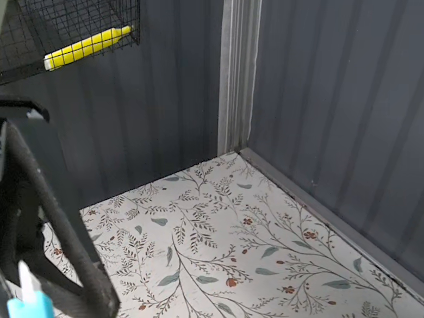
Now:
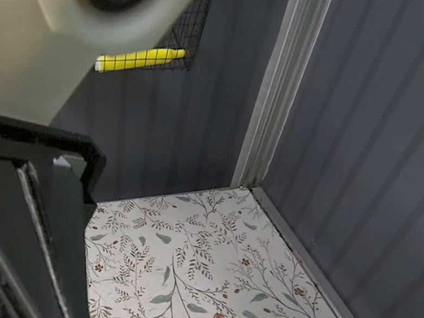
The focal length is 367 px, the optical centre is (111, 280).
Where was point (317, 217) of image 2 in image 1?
[310, 156]
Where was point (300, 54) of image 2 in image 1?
[251, 2]
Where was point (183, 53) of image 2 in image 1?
[128, 29]
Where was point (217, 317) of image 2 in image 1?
[230, 282]
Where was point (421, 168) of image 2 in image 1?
[401, 68]
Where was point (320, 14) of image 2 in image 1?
out of view
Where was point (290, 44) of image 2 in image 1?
out of view
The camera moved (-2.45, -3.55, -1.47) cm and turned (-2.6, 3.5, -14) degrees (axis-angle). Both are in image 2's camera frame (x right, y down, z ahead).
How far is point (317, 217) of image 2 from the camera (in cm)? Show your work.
Same point in image 1: (310, 156)
Lens distortion: small, but non-square pixels can throw off triangulation
Depth ≈ 63.7 cm
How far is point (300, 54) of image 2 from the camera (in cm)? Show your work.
Same point in image 1: (251, 2)
Lens distortion: small, but non-square pixels can throw off triangulation
Depth ≈ 61.4 cm
